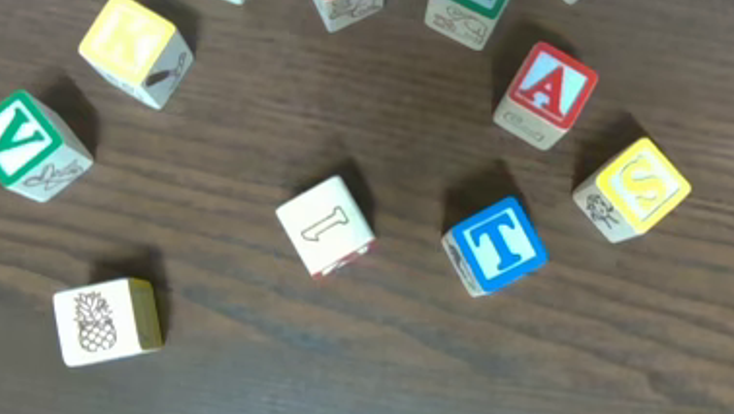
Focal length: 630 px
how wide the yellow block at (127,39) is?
It measures about 1.2 inches.

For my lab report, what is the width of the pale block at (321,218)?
Approximately 1.2 inches.

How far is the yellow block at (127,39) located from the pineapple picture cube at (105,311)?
approx 4.4 inches

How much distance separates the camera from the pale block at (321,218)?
About 9.9 inches.

